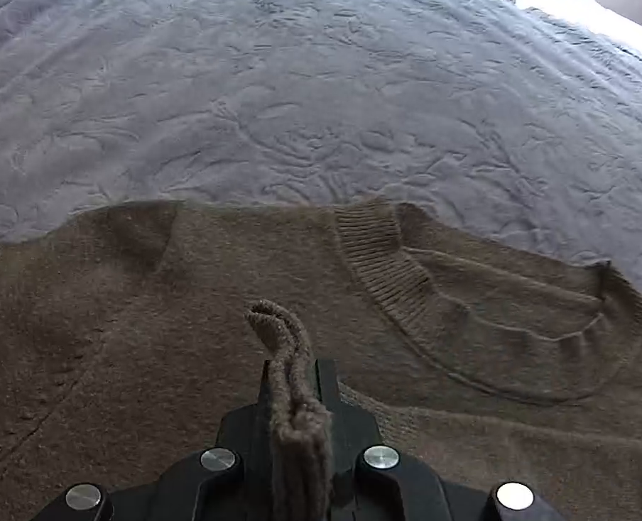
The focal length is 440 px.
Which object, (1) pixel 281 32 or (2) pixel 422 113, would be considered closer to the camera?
(2) pixel 422 113

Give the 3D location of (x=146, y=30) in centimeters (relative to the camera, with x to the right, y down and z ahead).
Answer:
(-17.7, -24.0, 38.1)

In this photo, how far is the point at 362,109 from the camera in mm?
298

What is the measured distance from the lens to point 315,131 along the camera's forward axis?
0.274m

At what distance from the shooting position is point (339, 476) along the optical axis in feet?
0.248

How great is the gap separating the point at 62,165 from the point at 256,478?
24.0 centimetres

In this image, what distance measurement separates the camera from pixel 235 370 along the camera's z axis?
0.150 metres

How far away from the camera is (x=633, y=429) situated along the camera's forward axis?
15.3 cm

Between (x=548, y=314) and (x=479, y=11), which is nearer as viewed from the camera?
(x=548, y=314)

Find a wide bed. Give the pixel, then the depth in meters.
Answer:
(305,78), 0.323 meters

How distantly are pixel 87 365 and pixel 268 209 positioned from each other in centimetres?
11.4

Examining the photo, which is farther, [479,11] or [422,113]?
[479,11]

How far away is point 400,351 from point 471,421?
1.61 inches

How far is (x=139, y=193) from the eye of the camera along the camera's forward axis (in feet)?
0.733

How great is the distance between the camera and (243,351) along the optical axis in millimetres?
156

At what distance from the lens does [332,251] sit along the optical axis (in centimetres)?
20.0

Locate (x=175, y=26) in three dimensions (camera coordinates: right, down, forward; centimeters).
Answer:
(-14.8, -24.5, 39.0)

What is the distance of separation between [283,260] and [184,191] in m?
0.077
